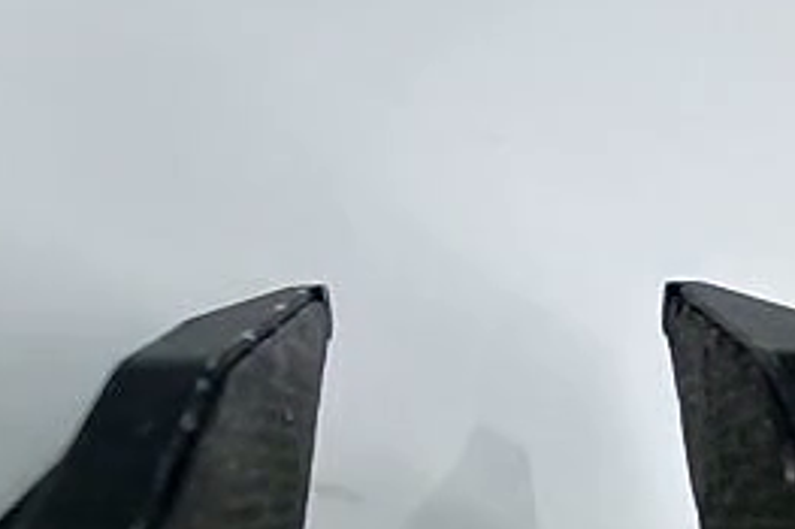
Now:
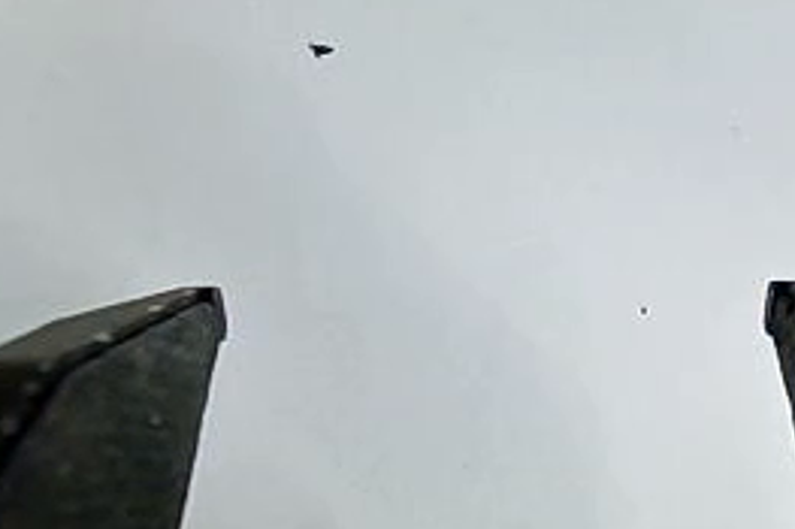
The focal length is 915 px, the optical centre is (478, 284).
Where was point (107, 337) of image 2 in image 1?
on the gripper
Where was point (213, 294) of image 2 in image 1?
on the gripper
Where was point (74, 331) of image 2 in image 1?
on the gripper
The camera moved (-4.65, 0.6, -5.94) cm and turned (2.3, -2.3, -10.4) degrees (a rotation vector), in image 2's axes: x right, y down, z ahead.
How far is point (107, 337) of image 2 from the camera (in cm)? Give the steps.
Same point in image 1: it moves with the camera, so can't triangulate
Estimated depth ≈ 7.9 cm
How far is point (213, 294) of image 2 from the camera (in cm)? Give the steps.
Same point in image 1: it moves with the camera, so can't triangulate
Estimated depth ≈ 9.9 cm
